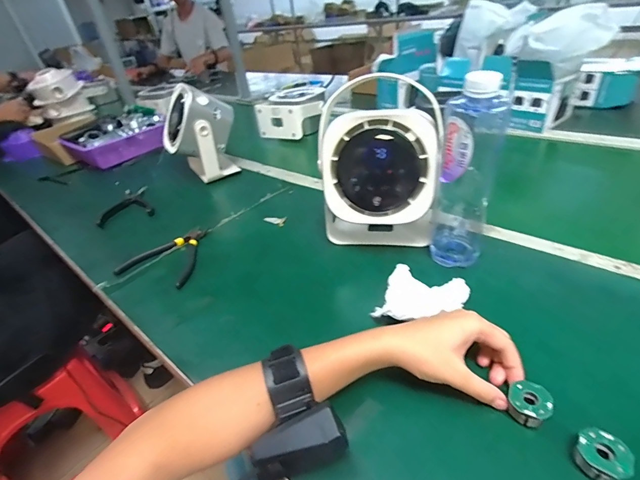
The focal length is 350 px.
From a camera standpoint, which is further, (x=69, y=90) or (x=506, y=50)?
(x=69, y=90)

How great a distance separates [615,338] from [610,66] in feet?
3.060

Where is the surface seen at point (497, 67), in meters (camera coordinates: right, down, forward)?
(0.409, -0.396, 0.801)

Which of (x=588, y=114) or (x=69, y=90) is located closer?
(x=588, y=114)

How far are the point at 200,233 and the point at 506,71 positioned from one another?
2.472 ft

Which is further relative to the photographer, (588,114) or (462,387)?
(588,114)

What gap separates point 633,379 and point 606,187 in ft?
2.523

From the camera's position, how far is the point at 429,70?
3.189ft

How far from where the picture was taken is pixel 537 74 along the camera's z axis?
749 mm

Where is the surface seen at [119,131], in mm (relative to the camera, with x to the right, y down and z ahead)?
(-541, -293, 940)

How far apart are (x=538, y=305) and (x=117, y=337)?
1467 mm

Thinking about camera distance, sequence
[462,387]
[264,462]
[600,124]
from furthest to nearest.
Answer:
1. [600,124]
2. [462,387]
3. [264,462]

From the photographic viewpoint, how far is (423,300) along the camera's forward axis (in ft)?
1.236

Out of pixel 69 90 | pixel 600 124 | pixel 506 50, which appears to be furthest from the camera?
pixel 69 90

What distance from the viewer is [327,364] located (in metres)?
0.295

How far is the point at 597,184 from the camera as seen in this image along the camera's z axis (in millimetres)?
887

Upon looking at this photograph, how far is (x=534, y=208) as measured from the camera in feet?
3.098

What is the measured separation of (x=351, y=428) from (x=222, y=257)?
0.333m

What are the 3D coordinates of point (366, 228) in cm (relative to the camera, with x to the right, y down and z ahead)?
(7.4, -1.9, 55.4)

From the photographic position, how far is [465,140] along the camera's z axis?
0.357 meters

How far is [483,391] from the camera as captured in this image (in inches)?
11.47

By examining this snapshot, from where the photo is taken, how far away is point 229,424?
0.277 meters

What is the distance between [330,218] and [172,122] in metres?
0.485
